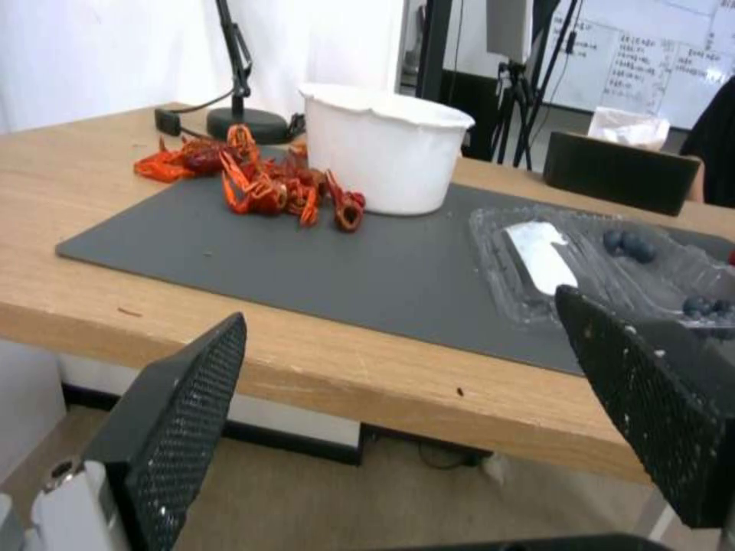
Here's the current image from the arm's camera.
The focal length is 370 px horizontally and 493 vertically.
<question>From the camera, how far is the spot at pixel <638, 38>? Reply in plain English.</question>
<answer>Looks like 219.9 centimeters.</answer>
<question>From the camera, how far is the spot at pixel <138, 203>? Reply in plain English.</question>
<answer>Looks like 37.9 centimeters.</answer>
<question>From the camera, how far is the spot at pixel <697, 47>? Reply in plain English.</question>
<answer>Looks like 218.8 centimeters.</answer>
